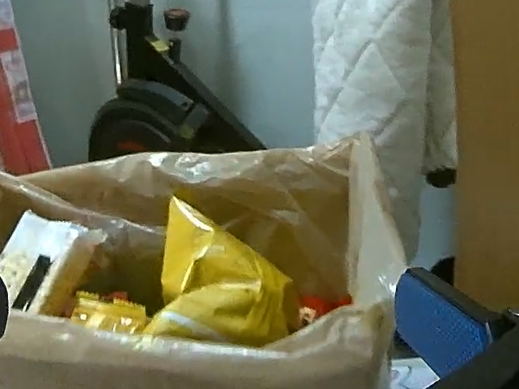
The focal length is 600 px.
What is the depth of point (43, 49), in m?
1.654
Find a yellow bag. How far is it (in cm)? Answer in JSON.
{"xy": [214, 271], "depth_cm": 33.1}
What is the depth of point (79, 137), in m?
1.741
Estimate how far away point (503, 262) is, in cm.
58.7
